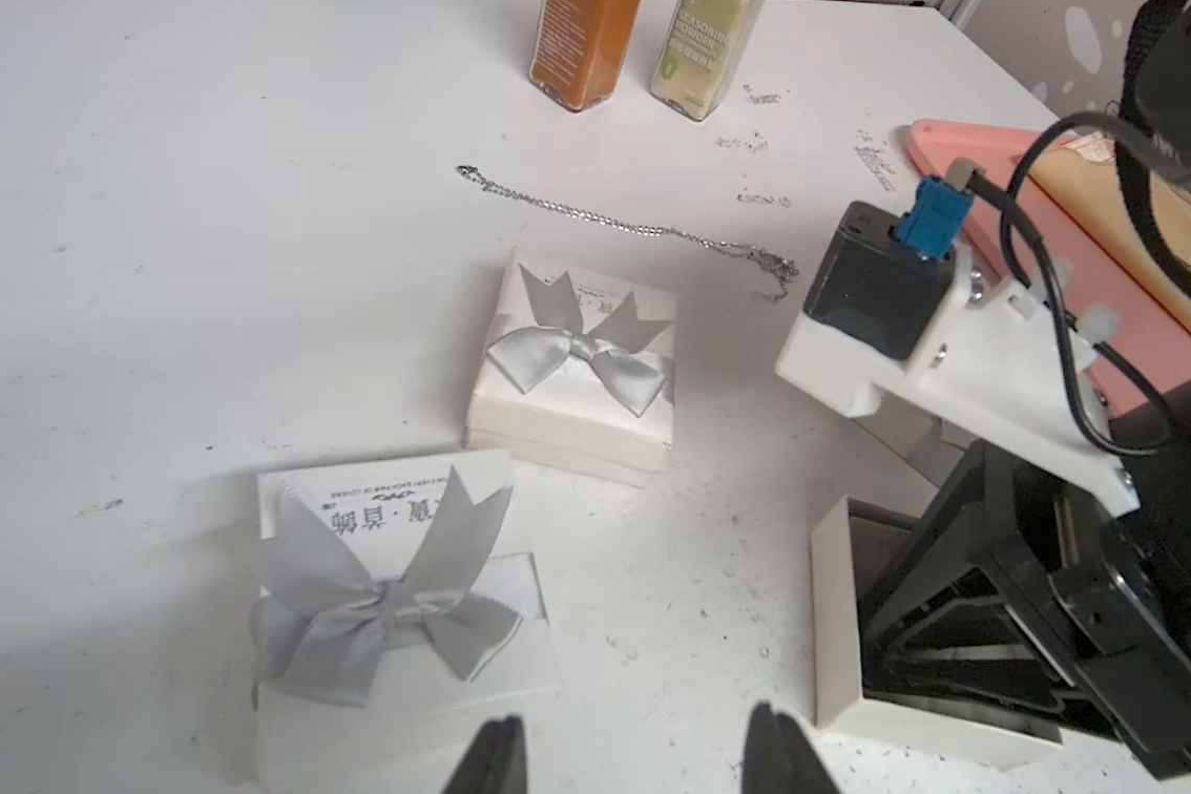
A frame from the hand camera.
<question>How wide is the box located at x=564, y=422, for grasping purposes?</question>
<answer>0.071 m</answer>
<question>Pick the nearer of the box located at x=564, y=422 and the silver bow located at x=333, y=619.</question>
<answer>The silver bow</answer>
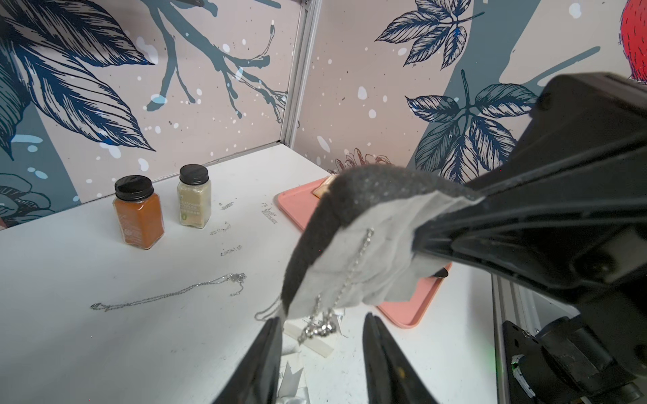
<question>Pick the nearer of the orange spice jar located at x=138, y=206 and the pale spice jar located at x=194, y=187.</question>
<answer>The orange spice jar</answer>
